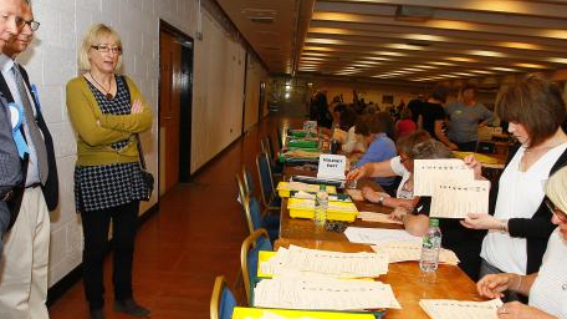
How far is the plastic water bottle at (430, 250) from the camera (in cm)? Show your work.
Edges: (434, 218), (426, 282)
Actual size ≈ 25.5 cm
Size in the image = sqrt((434 - 426)^2 + (282 - 218)^2) = 64 px
Focal length ≈ 480 px
Distance = focal length * actual size / size in the image = 480 * 25.5 / 64 = 191.2 cm
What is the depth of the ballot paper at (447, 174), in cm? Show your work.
Edges: (413, 179), (474, 177)
Actual size ≈ 25.6 cm
Size in the image = sqrt((474 - 413)^2 + (179 - 177)^2) = 61 px
Distance = focal length * actual size / size in the image = 480 * 25.6 / 61 = 201.4 cm
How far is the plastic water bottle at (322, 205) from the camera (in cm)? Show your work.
Edges: (322, 187), (320, 228)
Actual size ≈ 21.0 cm
Size in the image = sqrt((322 - 320)^2 + (228 - 187)^2) = 41 px
Distance = focal length * actual size / size in the image = 480 * 21.0 / 41 = 245.9 cm
